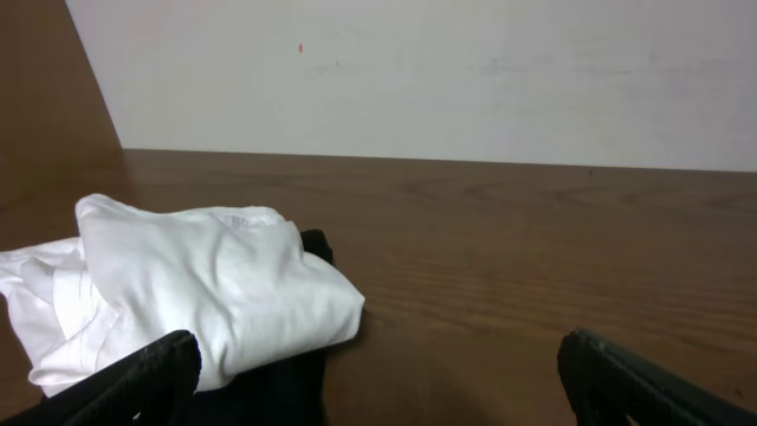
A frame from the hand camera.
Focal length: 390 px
Check whether the white garment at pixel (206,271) lies right of the TCP. Answer yes or no.
no
fingertips to the white garment, forward component along the gripper's pointing direction only? (Unit: millimeters)
137 mm
